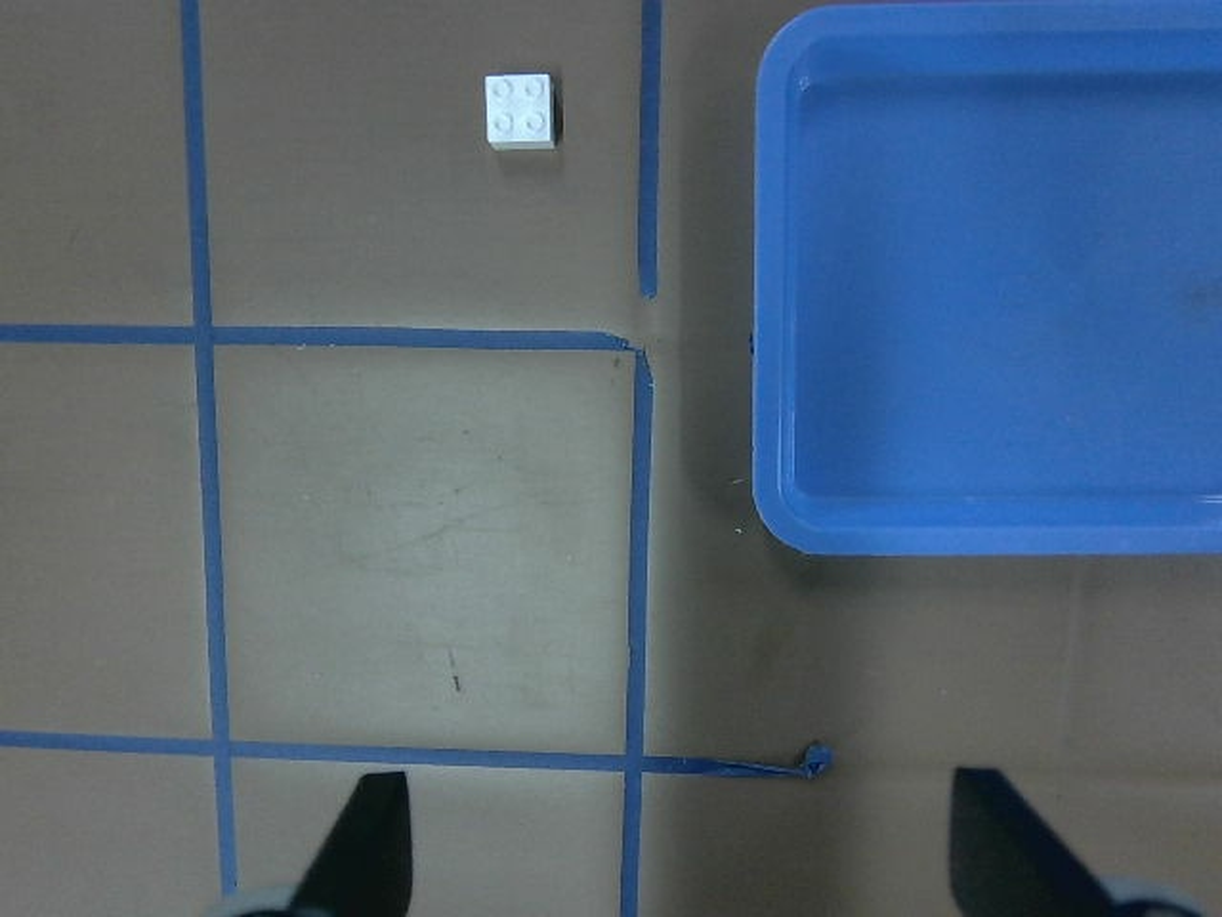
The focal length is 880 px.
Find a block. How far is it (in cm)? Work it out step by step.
Location: (520, 111)
Endpoints: (521, 73), (524, 149)
Size in the image = sqrt((524 - 521)^2 + (149 - 73)^2) = 76 px
Real size: about 3.7 cm
Depth = focal length * real size / size in the image = 880 * 3.7 / 76 = 42.8 cm
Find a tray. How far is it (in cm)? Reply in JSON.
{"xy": [993, 287], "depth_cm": 45.8}
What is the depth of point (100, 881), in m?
0.531
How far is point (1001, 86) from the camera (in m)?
0.444
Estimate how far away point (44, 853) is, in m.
0.530
